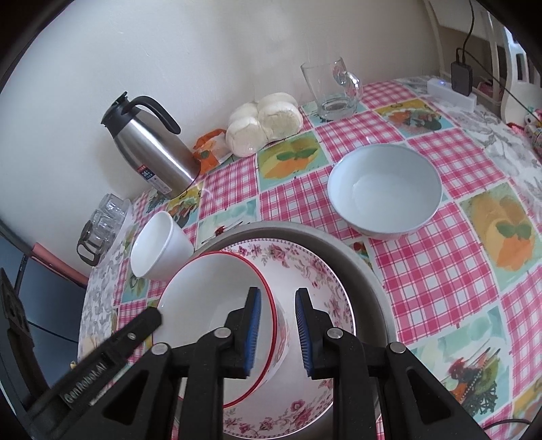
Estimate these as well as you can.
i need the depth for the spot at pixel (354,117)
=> Approximately 32.4 cm
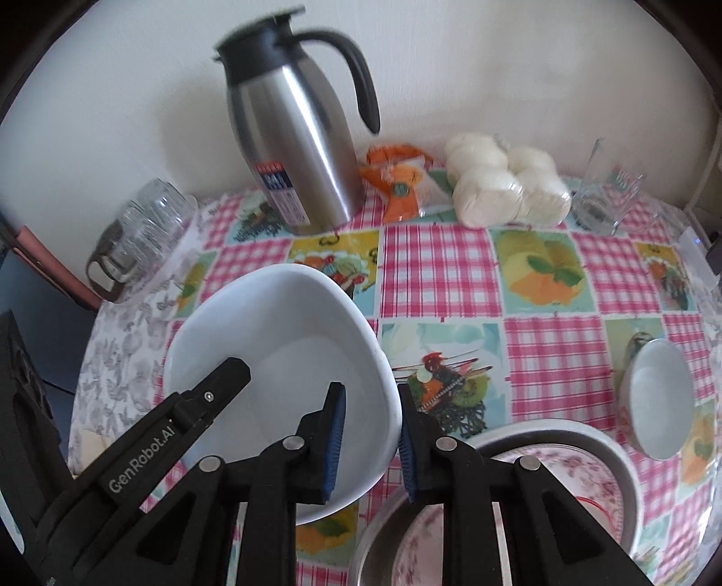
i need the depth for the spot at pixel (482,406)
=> Approximately 22.1 cm
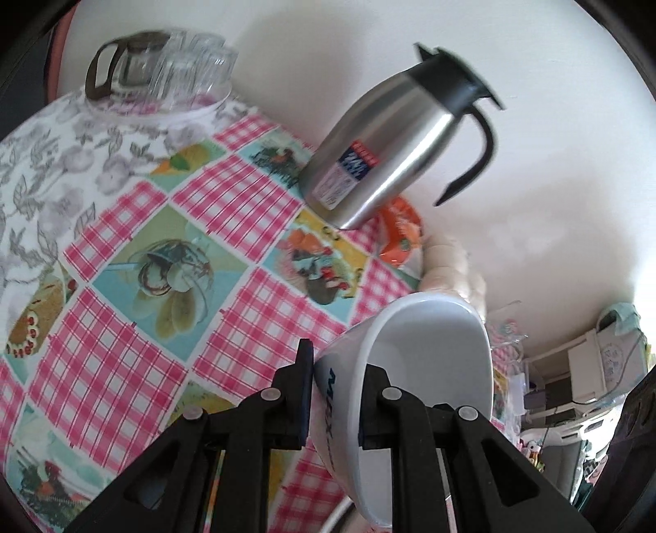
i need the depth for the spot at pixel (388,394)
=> Approximately 8.0 cm
